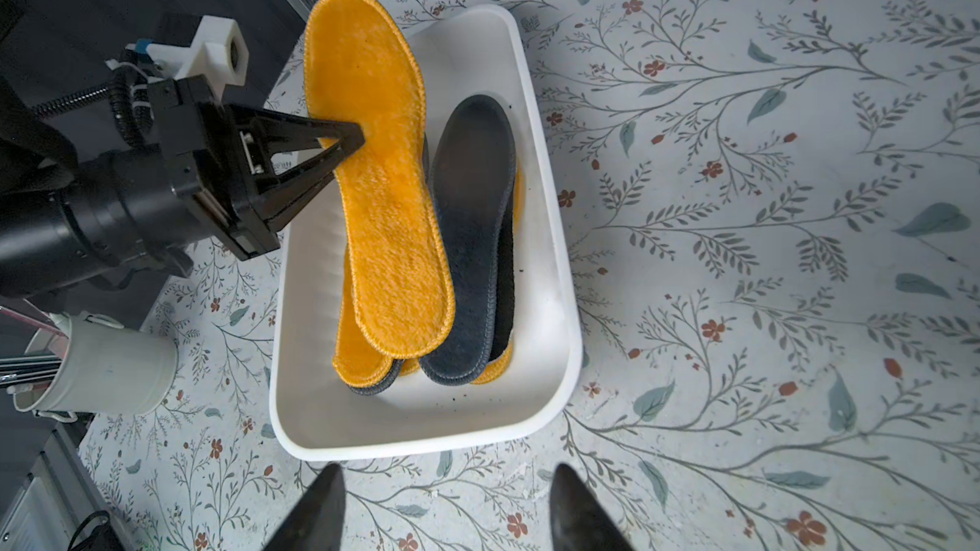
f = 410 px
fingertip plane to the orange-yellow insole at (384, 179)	8 in
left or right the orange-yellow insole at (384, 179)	Left
